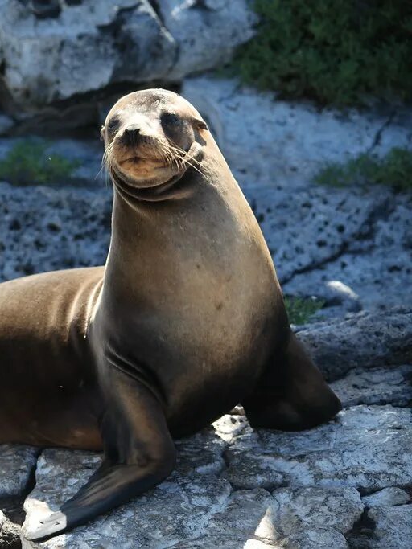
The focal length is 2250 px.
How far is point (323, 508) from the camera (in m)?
7.973
